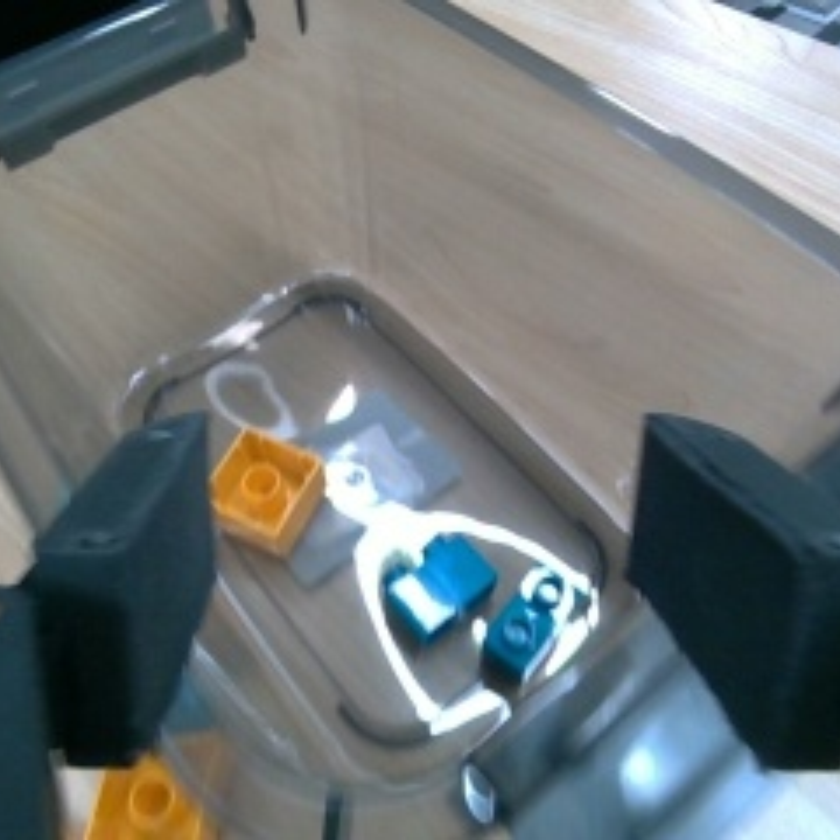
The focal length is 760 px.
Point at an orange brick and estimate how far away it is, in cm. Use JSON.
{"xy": [264, 488], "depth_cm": 26.2}
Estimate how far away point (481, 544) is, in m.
0.263
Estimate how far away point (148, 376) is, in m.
0.318
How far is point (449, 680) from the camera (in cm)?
23.9
